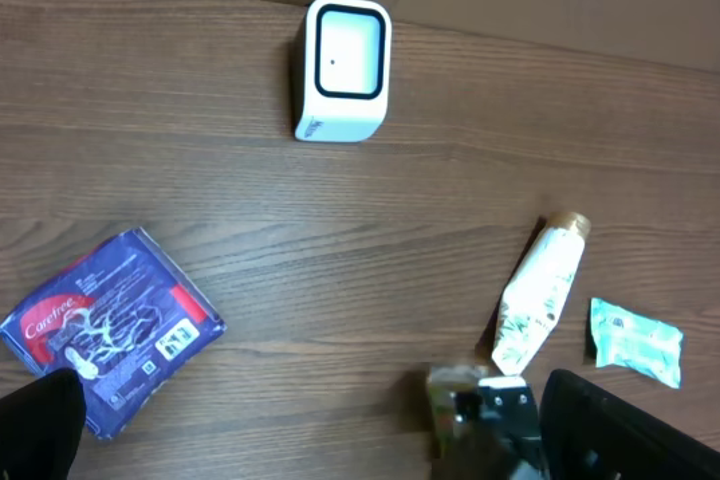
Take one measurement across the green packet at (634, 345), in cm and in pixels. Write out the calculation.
True span ≈ 6.8 cm
Edge pixels: (629, 367), (643, 316)
Apparent span = √((643 − 629)² + (367 − 316)²) = 53 px
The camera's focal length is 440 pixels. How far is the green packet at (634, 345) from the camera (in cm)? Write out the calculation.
Distance = focal length × true span ÷ apparent span = 440 × 6.8 ÷ 53 = 56.5 cm
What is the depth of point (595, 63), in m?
0.633
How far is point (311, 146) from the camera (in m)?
0.482
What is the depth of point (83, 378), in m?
0.334
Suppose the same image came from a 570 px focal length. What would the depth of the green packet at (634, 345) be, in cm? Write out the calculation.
Distance = focal length × true span ÷ apparent span = 570 × 6.8 ÷ 53 = 73.1 cm
